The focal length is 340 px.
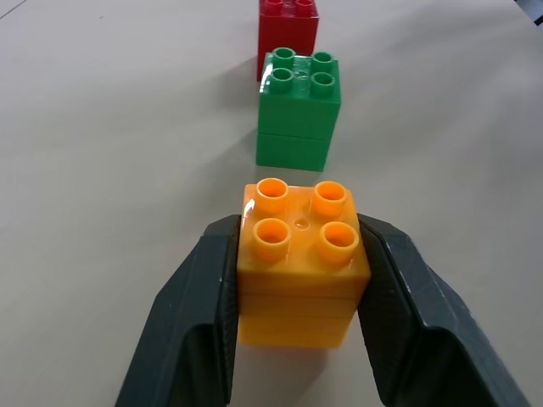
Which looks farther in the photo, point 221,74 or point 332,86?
point 221,74

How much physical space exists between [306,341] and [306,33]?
154 mm

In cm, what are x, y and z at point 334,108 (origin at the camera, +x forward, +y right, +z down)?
(13.2, 2.5, -3.8)

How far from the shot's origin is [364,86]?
0.639 ft

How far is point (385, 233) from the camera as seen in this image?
7.9cm

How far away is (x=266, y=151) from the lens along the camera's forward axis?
15.1 centimetres

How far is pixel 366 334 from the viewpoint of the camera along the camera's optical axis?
0.083 m

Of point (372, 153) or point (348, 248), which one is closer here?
point (348, 248)

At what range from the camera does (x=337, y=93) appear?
13.3cm

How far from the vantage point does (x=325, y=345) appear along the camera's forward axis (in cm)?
9.9

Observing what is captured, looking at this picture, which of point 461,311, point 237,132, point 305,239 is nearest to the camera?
point 461,311

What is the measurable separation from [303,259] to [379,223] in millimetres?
23

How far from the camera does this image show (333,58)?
0.138 m

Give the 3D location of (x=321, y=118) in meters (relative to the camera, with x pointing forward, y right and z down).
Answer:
(0.136, 0.021, -0.035)

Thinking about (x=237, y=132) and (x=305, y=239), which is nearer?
(x=305, y=239)

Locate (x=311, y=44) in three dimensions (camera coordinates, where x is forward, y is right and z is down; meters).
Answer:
(0.182, 0.022, -0.088)

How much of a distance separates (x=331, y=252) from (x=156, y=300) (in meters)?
0.037

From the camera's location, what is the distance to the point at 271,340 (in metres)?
0.099

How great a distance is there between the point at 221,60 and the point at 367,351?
191 millimetres

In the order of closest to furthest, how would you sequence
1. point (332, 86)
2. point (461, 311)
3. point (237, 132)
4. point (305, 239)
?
point (461, 311) < point (305, 239) < point (332, 86) < point (237, 132)

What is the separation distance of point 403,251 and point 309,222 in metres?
0.024

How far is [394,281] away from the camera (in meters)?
0.067
